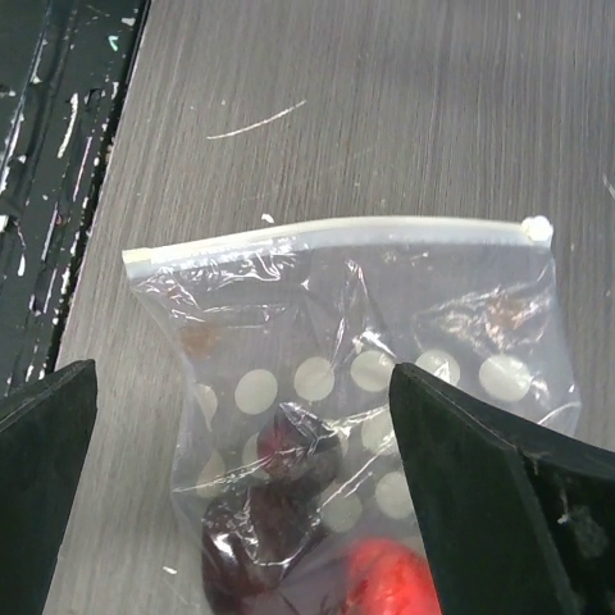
<question>Width of the dark fruit at <299, 449> greater than 0.9 inches?</question>
<answer>Yep</answer>
<question>I want to know how far the red fruit at <390, 577> is from the camera. I need it in inches. Just the number.</question>
<answer>10.3</answer>
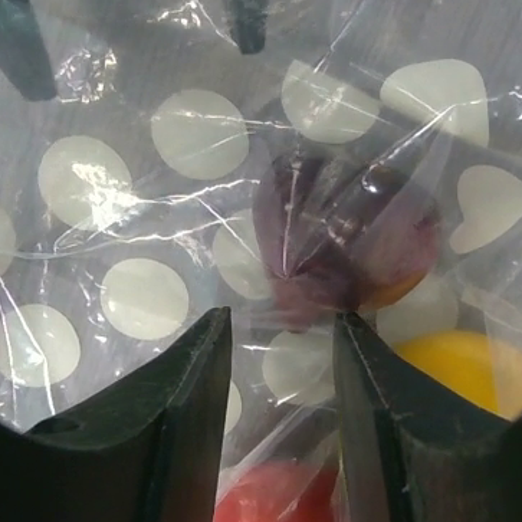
<question>Width of the dark purple-red fake fruit at <345, 229> greater than 1 inch?</question>
<answer>Yep</answer>
<question>I want to know how far the dark purple-red fake fruit at <345, 229> is from the camera. I need it in inches. Just the number.</question>
<answer>5.6</answer>
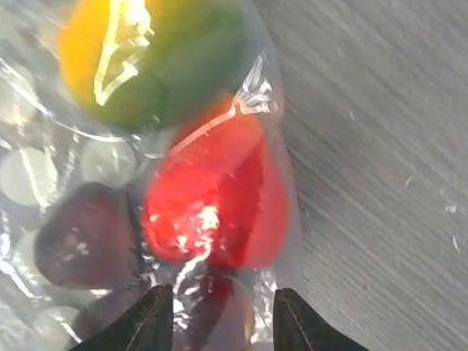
<question>I want to know how far the red fruit at <217, 196> is from the camera. I need it in inches. Just the number.</question>
<answer>7.5</answer>
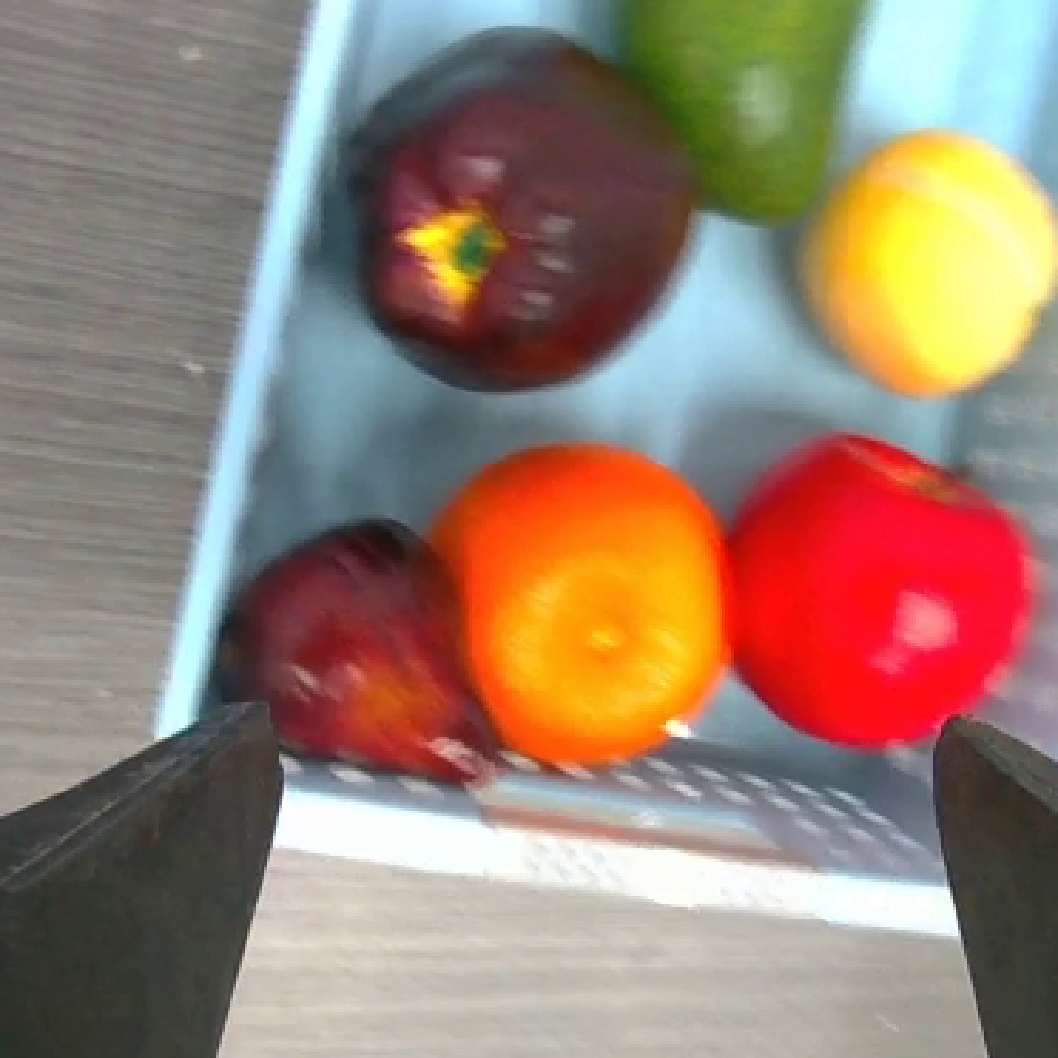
<question>I want to know how far the red fruit at <883, 578> is from the camera. I need it in inches. Just the number.</question>
<answer>10.1</answer>
